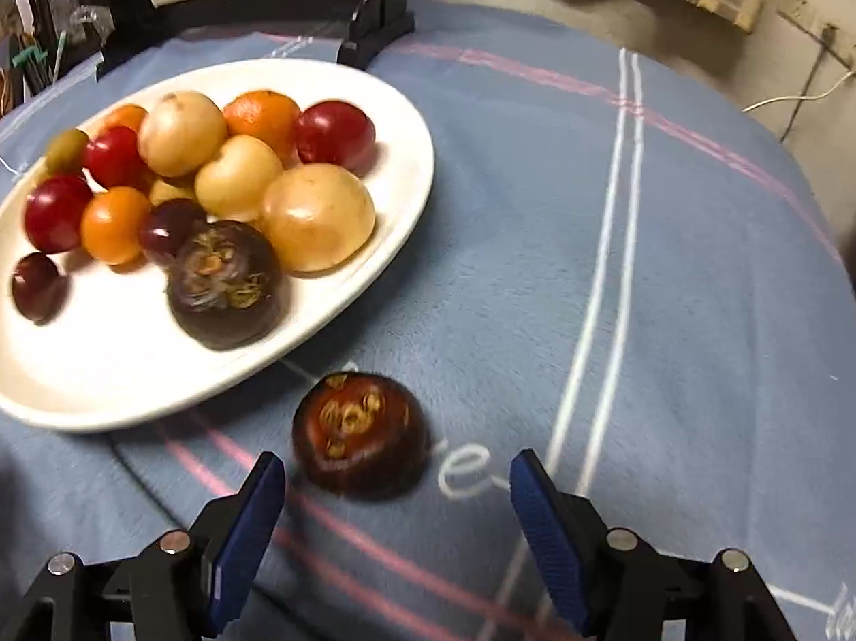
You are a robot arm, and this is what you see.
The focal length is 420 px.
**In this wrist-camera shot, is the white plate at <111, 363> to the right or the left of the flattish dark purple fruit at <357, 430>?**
left

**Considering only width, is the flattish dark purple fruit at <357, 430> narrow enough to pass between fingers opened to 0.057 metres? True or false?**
true

